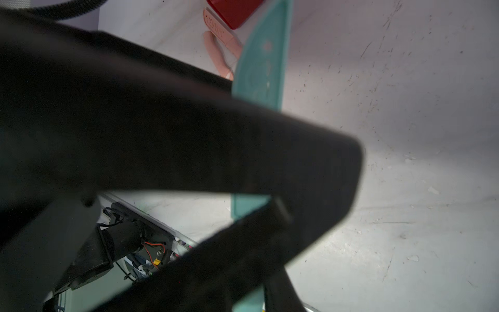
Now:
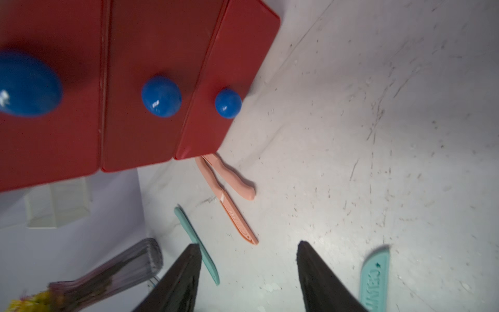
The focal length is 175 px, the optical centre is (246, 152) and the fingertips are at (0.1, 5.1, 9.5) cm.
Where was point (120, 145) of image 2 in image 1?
out of view
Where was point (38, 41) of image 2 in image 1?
out of view
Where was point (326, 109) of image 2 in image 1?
out of view
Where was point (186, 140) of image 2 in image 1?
out of view
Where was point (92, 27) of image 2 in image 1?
out of view
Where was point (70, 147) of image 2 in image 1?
out of view
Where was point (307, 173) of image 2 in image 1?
[326, 52]
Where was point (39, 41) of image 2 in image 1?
out of view
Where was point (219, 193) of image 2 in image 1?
[224, 71]
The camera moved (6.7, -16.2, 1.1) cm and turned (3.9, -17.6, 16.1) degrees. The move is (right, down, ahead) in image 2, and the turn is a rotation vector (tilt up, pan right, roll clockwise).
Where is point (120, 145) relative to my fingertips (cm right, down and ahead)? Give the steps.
Match in image 1: out of view, so can't triangulate
Estimated depth ≈ 17.4 cm
Right of the camera = (x - centre x) × depth / focal length = (120 - 246) × 17.4 / 175 = -12.5 cm
Down from the camera = (y - centre y) × depth / focal length = (145 - 152) × 17.4 / 175 = -0.7 cm
Offset = (right, down, depth) - fingertips = (-12.5, -0.7, 17.4) - (0.1, 5.1, 9.5) = (-12.6, -5.8, 7.9) cm
Would the fingertips close on that exact spot? no
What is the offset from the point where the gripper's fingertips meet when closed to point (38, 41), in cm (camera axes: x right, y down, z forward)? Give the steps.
Match in image 1: out of view, so can't triangulate
Estimated depth ≈ 10.0 cm
Right of the camera ≈ -11.9 cm
Down from the camera ≈ -5.9 cm
Offset = (right, down, depth) - fingertips = (-11.9, -5.9, 10.0) - (0.1, 5.1, 9.5) = (-12.0, -11.0, 0.5) cm
Would the fingertips close on that exact spot? no
